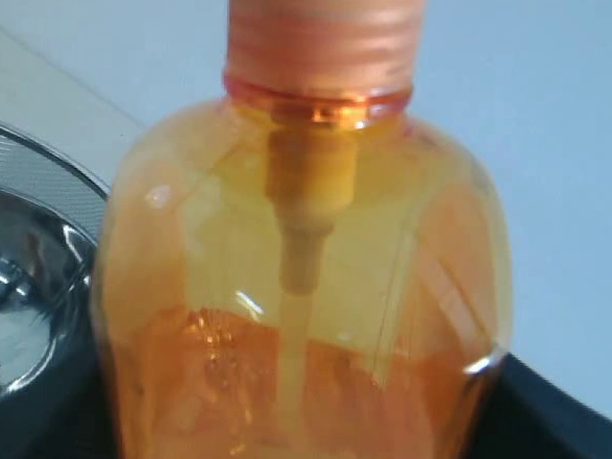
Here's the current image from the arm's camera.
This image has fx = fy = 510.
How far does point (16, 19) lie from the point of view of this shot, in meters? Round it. 0.54 meters
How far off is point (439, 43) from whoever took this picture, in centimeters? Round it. 42 centimeters
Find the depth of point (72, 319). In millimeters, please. 220 millimeters
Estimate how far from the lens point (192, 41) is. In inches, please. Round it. 19 inches
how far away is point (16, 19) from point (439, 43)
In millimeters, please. 445 millimeters
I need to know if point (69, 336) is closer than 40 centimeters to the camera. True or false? true
